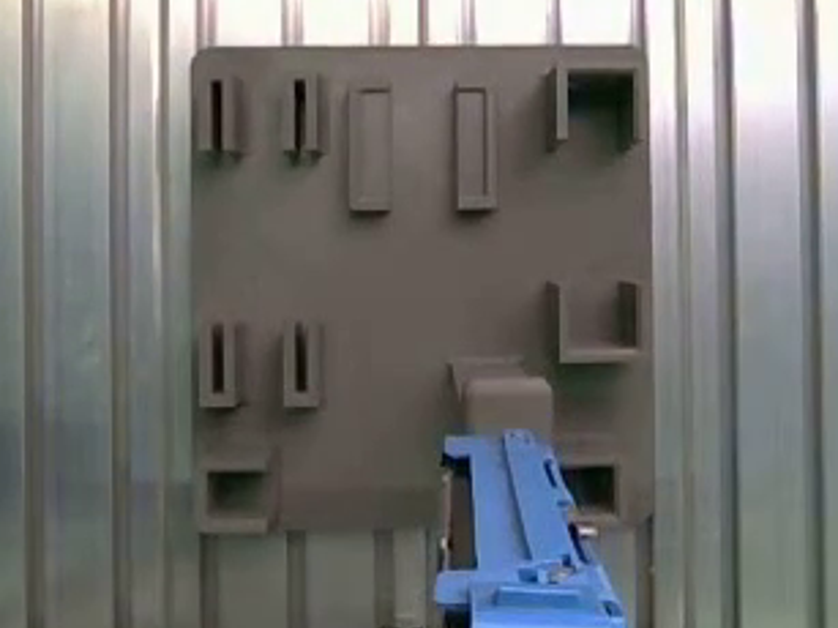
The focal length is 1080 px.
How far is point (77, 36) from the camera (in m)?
0.492
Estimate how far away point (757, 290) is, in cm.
50.2
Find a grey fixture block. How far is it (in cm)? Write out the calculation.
Location: (424, 244)
Edges: (416, 50), (428, 522)
Size in pixels = sqrt((428 - 416)^2 + (522 - 50)^2) = 472 px
Actual size: about 21.2 cm
Depth = focal length * actual size / size in pixels = 1080 * 21.2 / 472 = 48.5 cm
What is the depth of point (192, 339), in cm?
48.5
